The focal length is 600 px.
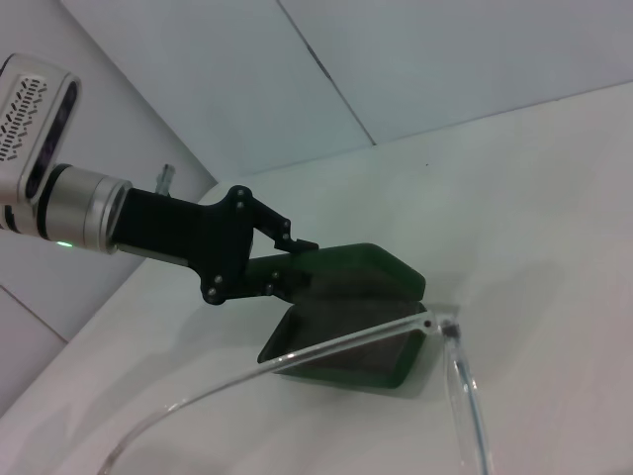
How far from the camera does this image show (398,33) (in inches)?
23.96

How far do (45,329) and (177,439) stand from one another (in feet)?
1.466

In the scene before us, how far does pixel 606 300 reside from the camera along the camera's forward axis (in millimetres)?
395

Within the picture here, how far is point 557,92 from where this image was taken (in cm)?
57.0

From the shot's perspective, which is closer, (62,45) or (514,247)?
(514,247)

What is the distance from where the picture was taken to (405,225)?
59.9 centimetres

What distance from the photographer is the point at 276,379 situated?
0.537 metres

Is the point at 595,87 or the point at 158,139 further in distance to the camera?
the point at 158,139

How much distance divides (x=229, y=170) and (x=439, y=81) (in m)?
0.460

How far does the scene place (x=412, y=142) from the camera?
0.721 meters

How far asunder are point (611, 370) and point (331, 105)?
484mm

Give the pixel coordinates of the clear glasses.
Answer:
(346, 344)

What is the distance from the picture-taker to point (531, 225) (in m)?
0.490

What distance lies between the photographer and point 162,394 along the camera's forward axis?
63.1 centimetres

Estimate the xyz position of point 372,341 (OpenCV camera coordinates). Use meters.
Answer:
(0.037, 0.078, 0.454)

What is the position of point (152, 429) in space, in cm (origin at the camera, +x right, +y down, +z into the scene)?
(-16.6, 18.6, 58.9)

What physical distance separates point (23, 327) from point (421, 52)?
26.42 inches

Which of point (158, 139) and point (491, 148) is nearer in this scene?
point (491, 148)
